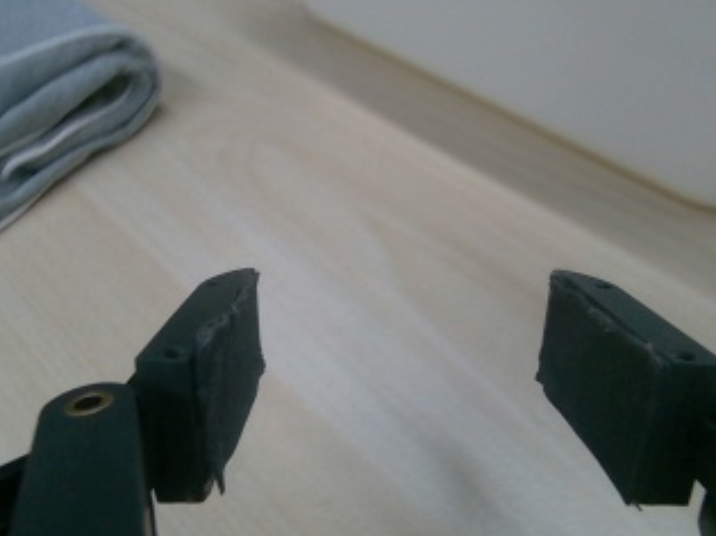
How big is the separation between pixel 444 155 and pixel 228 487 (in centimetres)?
15.9

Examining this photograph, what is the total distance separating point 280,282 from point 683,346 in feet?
0.461

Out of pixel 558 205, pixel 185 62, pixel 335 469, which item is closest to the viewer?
pixel 335 469

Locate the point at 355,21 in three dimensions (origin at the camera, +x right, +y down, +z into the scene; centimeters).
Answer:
(-0.1, -12.7, 25.3)

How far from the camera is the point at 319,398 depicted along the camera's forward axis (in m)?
0.162

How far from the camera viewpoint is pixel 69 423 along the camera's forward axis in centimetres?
6.1

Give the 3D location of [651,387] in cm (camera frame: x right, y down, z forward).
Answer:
(4.0, 1.6, 6.7)

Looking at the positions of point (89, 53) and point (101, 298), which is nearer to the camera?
point (101, 298)

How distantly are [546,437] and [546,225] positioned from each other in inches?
3.35

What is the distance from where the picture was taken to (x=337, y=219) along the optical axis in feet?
0.668

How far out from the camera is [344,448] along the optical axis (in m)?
0.153

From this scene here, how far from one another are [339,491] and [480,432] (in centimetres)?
4.7

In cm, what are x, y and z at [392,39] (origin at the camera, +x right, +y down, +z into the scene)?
(1.7, -11.3, 24.4)

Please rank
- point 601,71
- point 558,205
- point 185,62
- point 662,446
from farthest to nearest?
point 185,62
point 558,205
point 601,71
point 662,446

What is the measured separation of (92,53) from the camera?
21.2cm

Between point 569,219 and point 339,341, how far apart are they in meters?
0.106

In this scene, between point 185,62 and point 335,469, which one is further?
point 185,62

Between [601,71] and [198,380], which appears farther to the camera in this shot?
[601,71]

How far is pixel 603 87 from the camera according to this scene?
18.5 centimetres

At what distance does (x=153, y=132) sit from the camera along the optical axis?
0.238 m

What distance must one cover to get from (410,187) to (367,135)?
38mm

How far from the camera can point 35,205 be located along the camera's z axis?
21.4cm

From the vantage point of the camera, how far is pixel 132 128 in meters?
0.233
